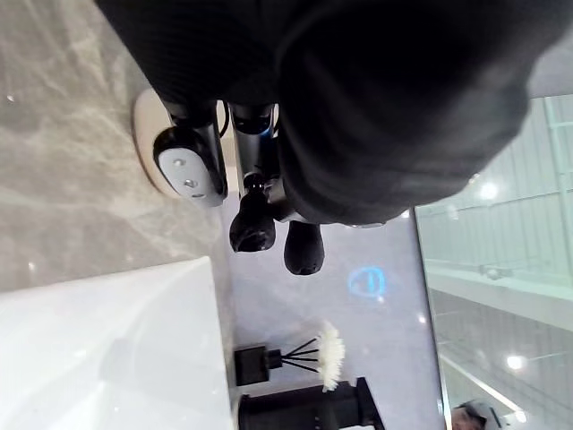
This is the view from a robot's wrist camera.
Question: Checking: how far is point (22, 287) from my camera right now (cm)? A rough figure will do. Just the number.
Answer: 7

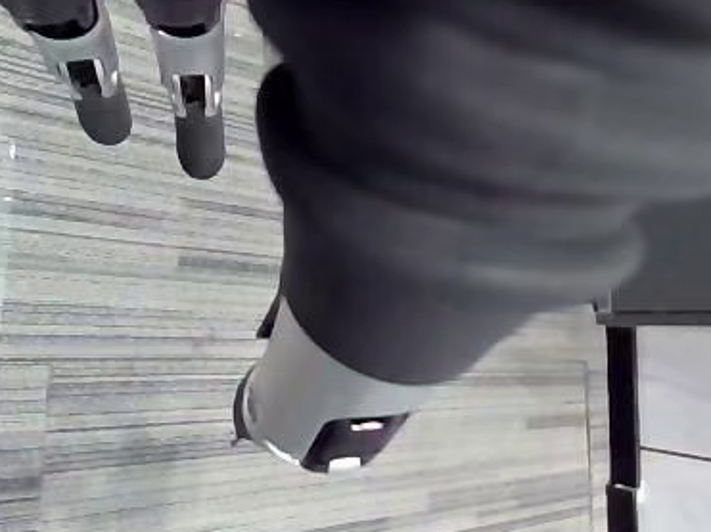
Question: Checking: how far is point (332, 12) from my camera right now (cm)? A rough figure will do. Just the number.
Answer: 6

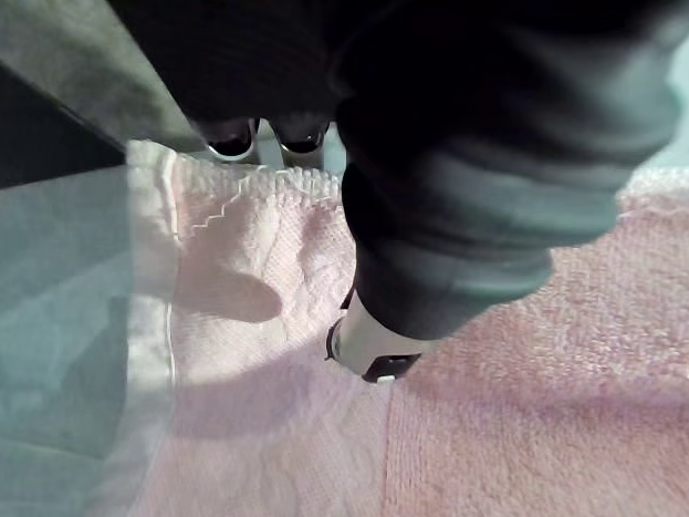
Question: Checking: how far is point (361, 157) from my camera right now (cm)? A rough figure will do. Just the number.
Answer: 6

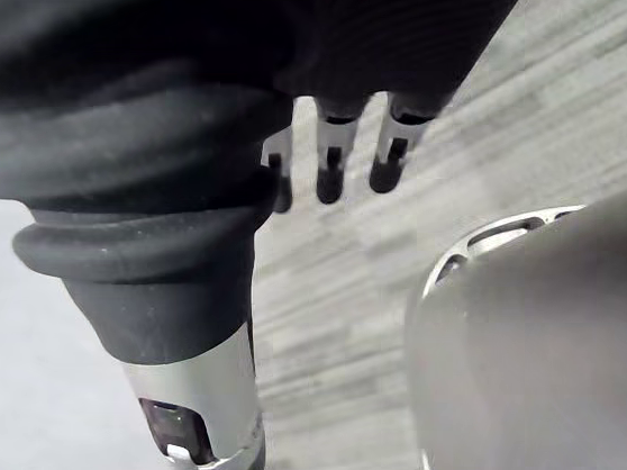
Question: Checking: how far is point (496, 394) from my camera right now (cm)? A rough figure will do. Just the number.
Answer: 19

